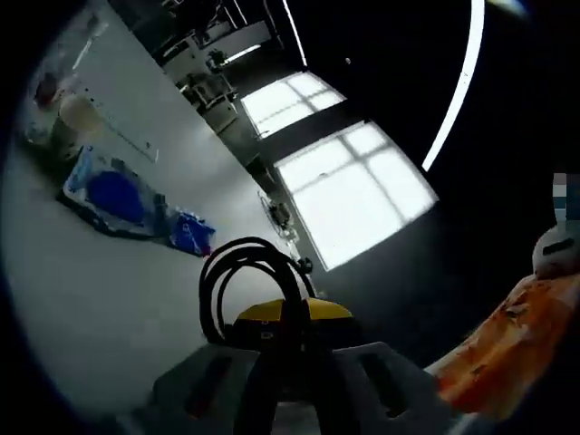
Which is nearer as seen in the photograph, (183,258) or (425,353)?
(183,258)

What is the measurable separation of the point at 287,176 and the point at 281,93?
2.14 meters

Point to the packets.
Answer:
(118, 198)

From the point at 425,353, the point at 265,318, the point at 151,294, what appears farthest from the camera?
the point at 425,353

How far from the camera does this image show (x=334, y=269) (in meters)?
2.09

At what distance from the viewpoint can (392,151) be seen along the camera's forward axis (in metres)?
2.51

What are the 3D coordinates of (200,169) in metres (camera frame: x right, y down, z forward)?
(-0.325, -0.160, 0.587)

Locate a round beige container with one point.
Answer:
[77, 117]

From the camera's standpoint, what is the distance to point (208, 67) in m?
2.18

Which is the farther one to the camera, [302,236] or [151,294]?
[302,236]

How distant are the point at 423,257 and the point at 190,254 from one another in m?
2.34

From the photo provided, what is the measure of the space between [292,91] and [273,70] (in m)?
1.37

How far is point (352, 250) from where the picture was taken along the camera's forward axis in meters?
2.17

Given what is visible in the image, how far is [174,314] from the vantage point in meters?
0.22

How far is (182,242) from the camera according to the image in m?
0.33

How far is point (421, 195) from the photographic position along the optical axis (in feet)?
7.10

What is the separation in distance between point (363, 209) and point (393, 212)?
15.55 inches

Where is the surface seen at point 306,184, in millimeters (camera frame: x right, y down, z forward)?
(151, -433, 2625)

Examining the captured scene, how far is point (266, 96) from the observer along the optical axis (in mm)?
3530
